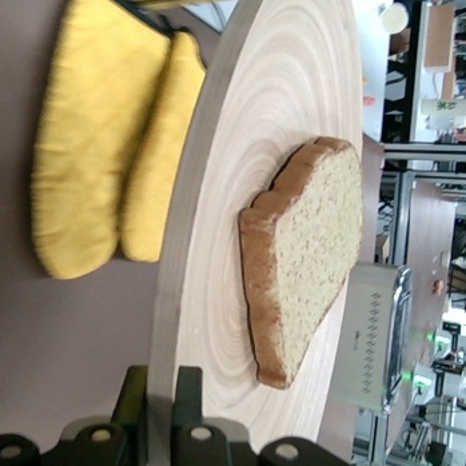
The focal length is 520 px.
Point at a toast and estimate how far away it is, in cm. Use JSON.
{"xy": [303, 257], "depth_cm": 22.9}
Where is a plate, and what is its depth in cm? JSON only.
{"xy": [258, 134], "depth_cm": 20.3}
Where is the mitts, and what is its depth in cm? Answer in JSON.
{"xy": [106, 150], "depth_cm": 43.5}
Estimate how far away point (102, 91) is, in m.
0.421
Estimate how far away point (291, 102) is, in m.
0.225
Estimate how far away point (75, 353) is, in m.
0.449
